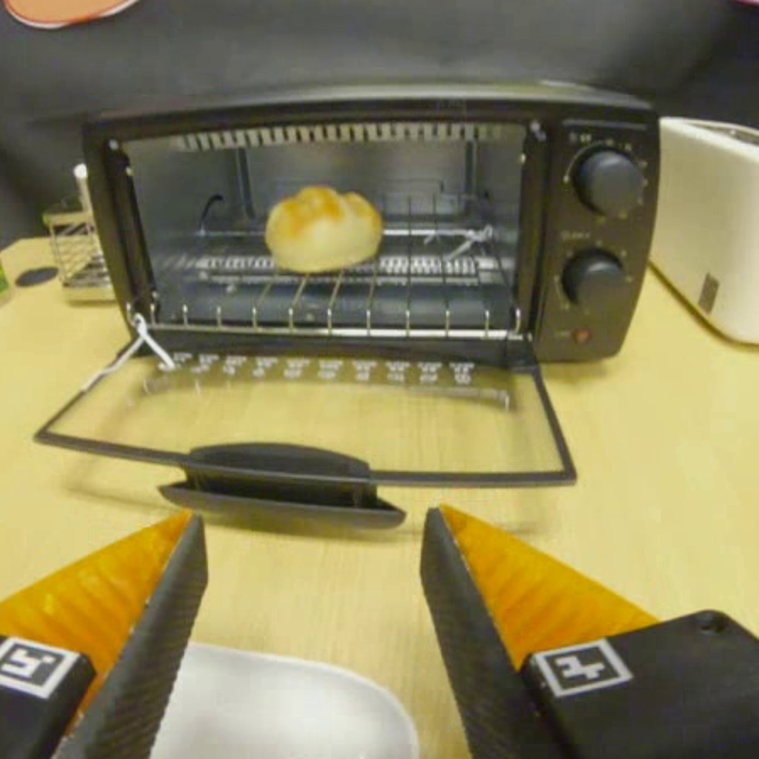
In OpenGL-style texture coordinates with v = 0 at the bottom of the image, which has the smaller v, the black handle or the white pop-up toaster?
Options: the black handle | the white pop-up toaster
the black handle
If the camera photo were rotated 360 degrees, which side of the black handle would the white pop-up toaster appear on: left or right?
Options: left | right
right
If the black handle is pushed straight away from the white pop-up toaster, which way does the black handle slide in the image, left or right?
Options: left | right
left
